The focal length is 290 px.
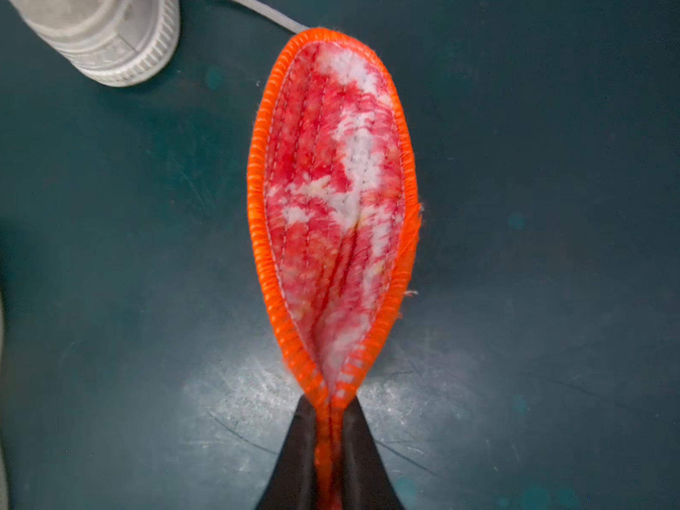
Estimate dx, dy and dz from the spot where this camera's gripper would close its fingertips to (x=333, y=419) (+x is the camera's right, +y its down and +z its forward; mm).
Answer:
(6, -8, -17)

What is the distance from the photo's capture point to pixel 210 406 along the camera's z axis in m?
0.198

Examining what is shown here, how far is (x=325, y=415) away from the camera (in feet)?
0.254

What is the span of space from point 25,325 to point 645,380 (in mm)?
426

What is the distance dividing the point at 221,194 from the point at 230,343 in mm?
98

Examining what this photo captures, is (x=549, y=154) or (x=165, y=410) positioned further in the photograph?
(x=165, y=410)

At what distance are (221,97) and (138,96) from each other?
0.063 m

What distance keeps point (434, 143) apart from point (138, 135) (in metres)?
0.203

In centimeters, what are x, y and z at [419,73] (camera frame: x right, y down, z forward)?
(4.8, -10.4, 18.0)

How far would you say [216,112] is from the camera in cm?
18.9

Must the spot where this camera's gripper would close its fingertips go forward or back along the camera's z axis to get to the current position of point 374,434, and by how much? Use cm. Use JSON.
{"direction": "forward", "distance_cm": 9.6}

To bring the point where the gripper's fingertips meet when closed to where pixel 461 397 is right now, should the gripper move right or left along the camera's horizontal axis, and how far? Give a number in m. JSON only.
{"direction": "right", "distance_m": 0.083}

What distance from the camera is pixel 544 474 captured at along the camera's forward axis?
0.615 ft

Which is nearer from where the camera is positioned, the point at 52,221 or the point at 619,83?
the point at 619,83

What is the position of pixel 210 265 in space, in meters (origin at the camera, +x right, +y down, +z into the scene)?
(-0.091, 0.007, 0.194)

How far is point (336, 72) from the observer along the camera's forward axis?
0.126 m

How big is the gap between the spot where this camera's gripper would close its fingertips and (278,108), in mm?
109

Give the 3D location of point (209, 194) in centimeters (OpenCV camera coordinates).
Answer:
(-9.2, -3.9, 19.2)

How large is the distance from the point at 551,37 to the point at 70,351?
38.0 centimetres

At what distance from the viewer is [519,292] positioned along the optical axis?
7.21 inches

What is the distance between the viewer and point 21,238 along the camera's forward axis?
201mm

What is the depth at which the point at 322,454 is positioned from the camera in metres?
0.071

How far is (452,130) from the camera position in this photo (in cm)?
18.1

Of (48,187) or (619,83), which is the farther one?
(48,187)

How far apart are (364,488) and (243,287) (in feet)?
0.498
